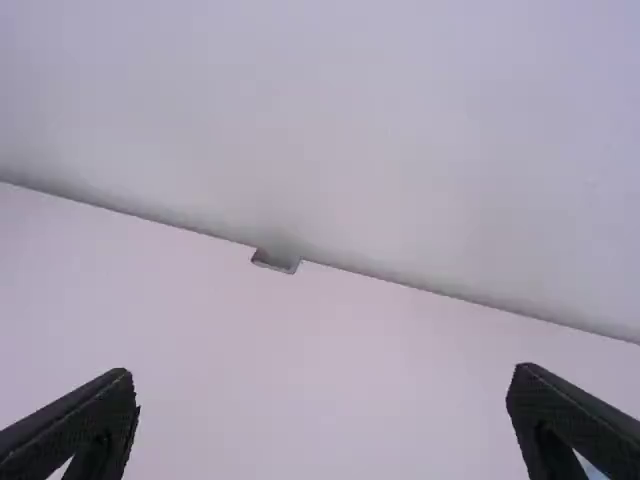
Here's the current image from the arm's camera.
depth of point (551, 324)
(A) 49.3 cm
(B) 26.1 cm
(A) 49.3 cm
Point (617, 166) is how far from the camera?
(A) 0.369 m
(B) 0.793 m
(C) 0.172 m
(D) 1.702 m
(A) 0.369 m
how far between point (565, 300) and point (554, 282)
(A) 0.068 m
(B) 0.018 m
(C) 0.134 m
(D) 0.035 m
(D) 0.035 m
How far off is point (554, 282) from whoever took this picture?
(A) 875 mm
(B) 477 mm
(B) 477 mm
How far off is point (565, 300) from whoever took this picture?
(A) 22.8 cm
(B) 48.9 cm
(B) 48.9 cm
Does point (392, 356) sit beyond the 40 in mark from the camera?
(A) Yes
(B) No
(B) No
